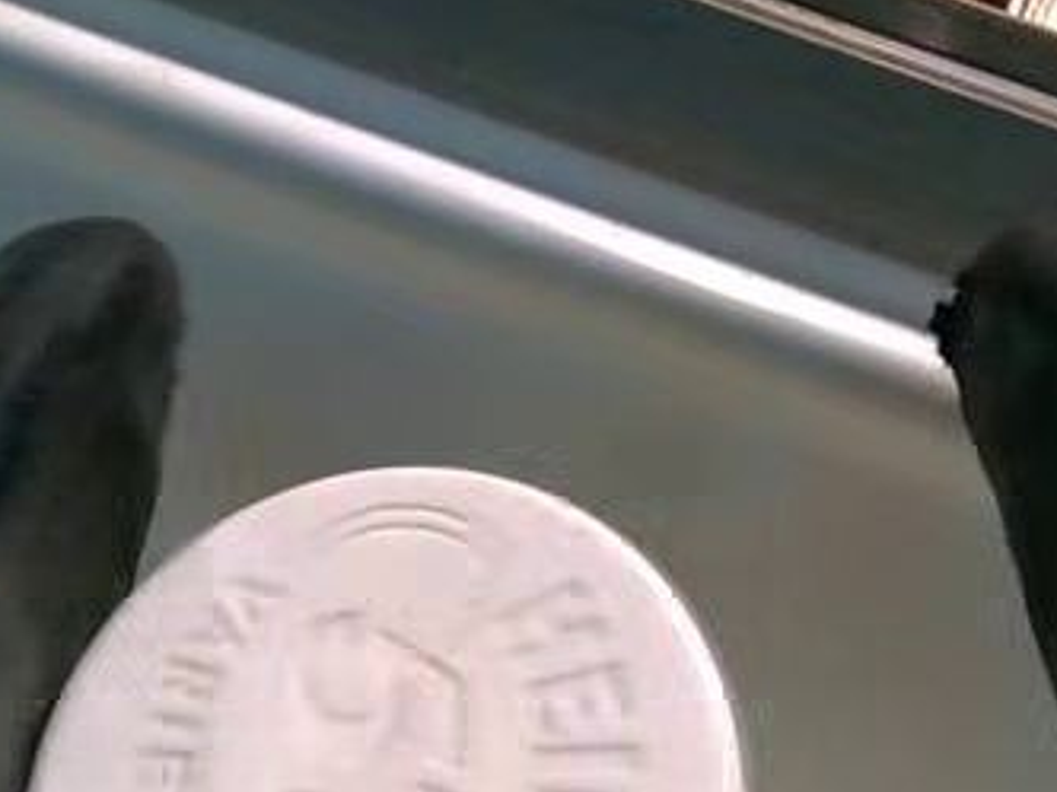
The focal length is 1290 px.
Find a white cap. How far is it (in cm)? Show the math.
Pixel: (386, 749)
Edges: (49, 736), (740, 736)
Apparent size = 740 − 49 = 691 px
Actual size ≈ 3.7 cm
Depth = focal length × actual size ÷ apparent size = 1290 × 3.7 ÷ 691 = 6.9 cm
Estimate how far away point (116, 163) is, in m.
0.15
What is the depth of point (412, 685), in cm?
6.9
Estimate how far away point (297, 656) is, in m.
0.07
